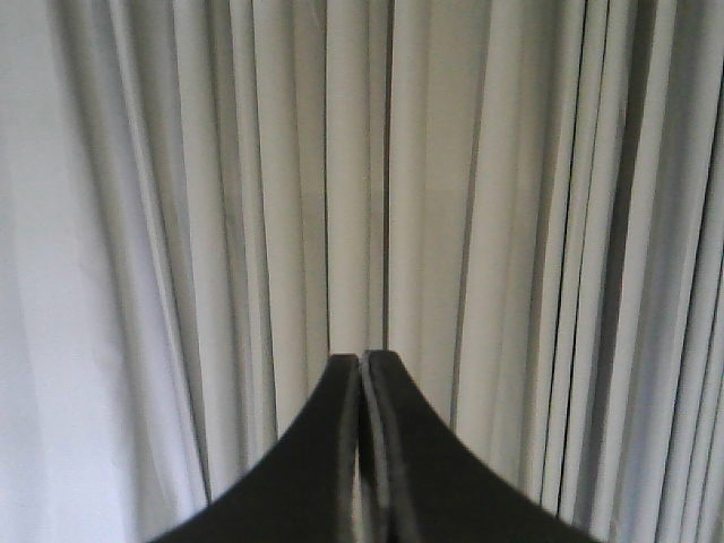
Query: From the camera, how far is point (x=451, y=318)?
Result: 42 inches.
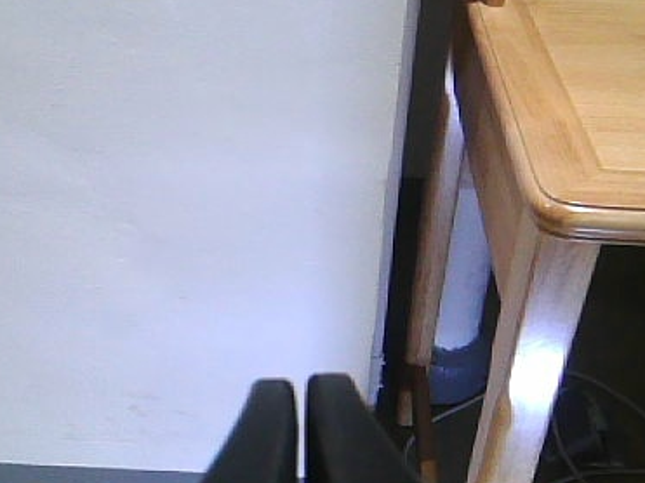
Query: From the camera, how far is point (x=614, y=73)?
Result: 25 inches.
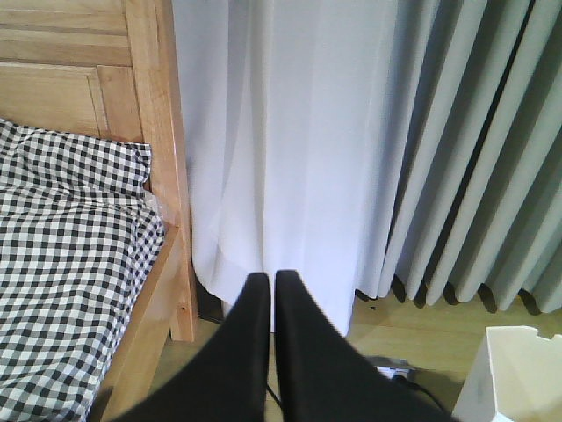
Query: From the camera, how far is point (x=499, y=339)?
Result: 27 inches.
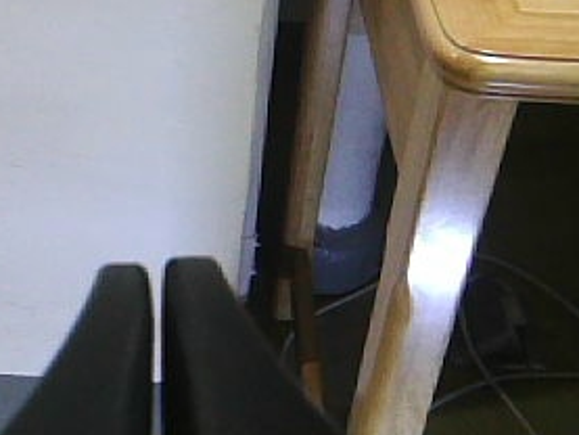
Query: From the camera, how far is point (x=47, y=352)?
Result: 42 inches.
